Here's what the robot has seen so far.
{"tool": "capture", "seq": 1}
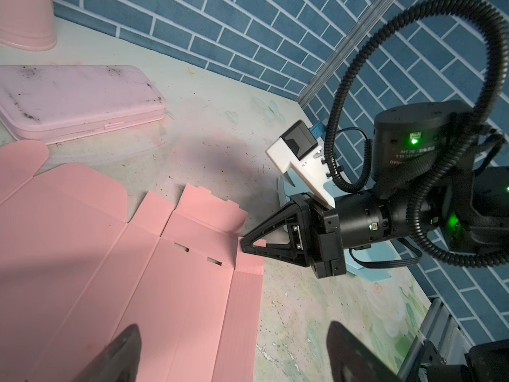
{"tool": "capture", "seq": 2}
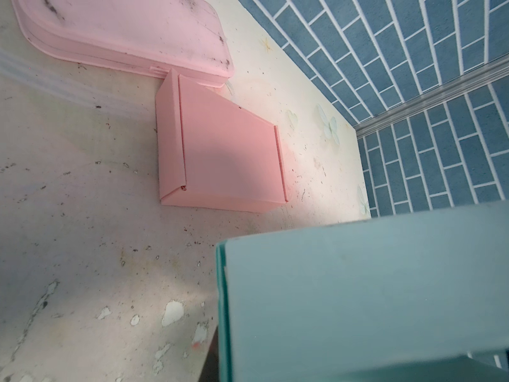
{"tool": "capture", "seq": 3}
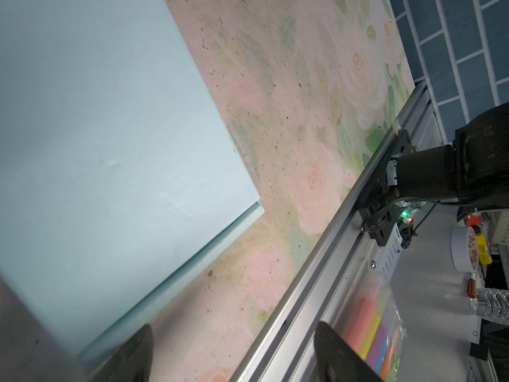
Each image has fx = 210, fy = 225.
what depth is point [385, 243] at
0.302 m, roughly.
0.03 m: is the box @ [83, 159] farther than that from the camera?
yes
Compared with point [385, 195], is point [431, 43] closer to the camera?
no
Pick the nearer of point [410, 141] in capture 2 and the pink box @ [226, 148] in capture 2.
the pink box @ [226, 148] in capture 2
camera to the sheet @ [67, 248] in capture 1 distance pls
Around 0.189 m.
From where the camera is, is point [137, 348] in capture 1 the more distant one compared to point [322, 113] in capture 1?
no
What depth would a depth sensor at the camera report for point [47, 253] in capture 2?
I'd say 0.125 m.
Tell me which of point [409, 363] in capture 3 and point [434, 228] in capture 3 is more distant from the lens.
Point [434, 228] in capture 3, it's more distant.
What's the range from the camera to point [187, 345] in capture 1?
About 0.205 m.
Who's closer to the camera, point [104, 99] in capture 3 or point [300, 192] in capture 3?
Point [104, 99] in capture 3, I think.
